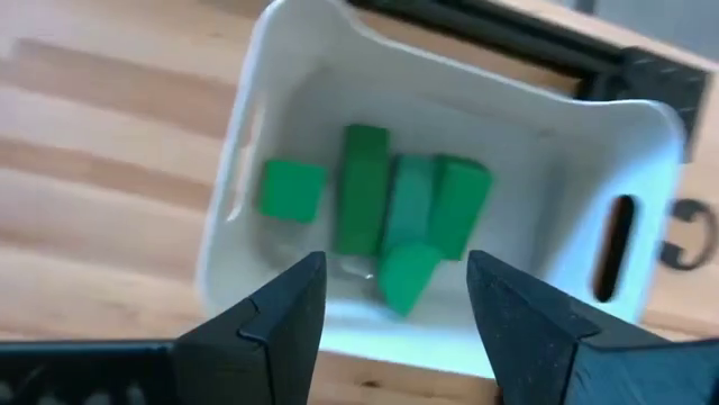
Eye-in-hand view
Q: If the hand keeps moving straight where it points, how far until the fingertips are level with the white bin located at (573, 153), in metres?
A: 0.12 m
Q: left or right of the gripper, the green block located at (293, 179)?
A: Left
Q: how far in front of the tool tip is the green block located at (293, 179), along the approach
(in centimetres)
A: 9 cm
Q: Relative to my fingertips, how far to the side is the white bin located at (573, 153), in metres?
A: Right by 0.11 m
